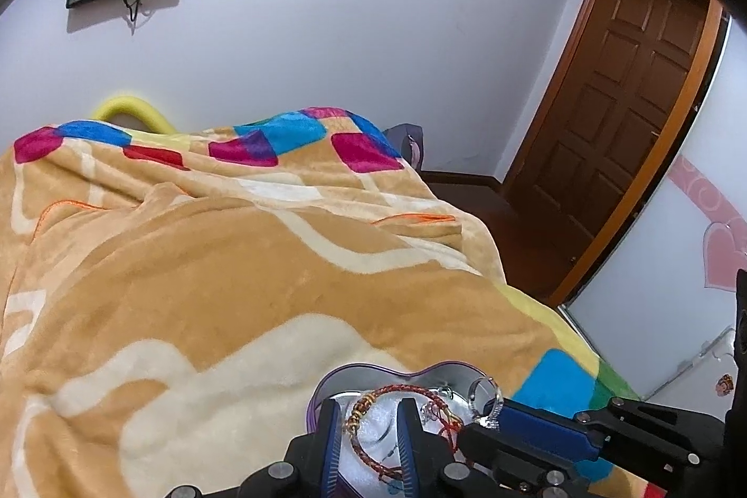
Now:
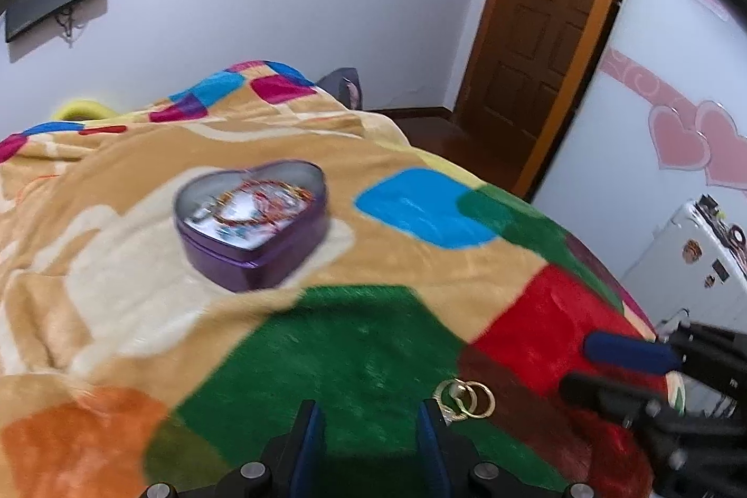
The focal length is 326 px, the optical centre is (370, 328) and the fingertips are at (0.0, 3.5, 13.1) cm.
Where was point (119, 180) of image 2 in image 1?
[190, 303]
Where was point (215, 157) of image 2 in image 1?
[333, 300]
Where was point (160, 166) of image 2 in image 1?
[255, 297]
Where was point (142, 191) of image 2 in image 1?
[230, 337]
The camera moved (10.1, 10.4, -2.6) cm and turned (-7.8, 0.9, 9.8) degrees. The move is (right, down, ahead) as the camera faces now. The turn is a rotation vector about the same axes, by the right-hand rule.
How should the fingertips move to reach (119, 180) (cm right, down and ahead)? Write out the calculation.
In image 1: (190, 303)
Lens distortion: too large to triangulate
Estimated depth ≈ 18.9 cm
Right of the camera ≈ -21.0 cm
Down from the camera ≈ -12.3 cm
From the fingertips = (right, down, depth) − fingertips = (-21.0, -12.3, 18.9) − (0.0, 3.5, 13.1) = (-21.0, -15.8, 5.8) cm
Would the fingertips close on that exact spot? no
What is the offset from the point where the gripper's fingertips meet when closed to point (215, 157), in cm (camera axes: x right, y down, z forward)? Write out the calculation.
In image 1: (333, 300)
Lens distortion: too large to triangulate
Estimated depth ≈ 22.7 cm
Right of the camera ≈ -13.2 cm
Down from the camera ≈ -14.6 cm
From the fingertips = (right, down, depth) − fingertips = (-13.2, -14.6, 22.7) − (0.0, 3.5, 13.1) = (-13.2, -18.1, 9.6) cm
Would the fingertips close on that exact spot? no
